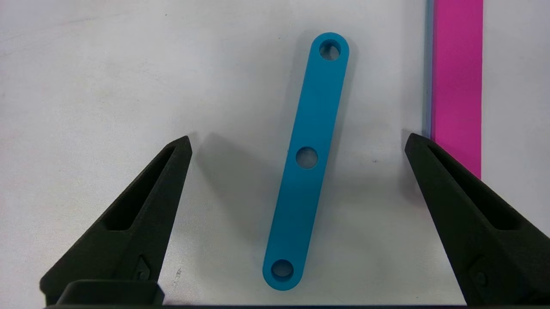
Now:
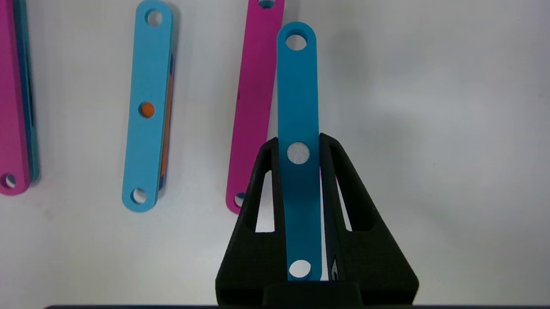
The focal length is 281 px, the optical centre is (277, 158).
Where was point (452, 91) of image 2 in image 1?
out of view
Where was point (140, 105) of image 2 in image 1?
moved
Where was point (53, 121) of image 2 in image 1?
out of view
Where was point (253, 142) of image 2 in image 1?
out of view
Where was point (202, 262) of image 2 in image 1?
out of view
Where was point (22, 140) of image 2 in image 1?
out of view
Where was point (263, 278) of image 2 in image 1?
on the gripper
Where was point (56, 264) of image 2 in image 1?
out of view
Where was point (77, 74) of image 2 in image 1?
out of view
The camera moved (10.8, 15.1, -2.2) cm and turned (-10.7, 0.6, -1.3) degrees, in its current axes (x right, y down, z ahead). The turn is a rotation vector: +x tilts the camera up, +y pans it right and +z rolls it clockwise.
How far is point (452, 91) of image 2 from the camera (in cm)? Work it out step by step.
Same point in image 1: out of view, so can't triangulate
Depth: about 16.6 cm
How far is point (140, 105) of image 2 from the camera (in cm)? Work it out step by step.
Same point in image 1: it moved, so can't triangulate
Depth: about 15.9 cm
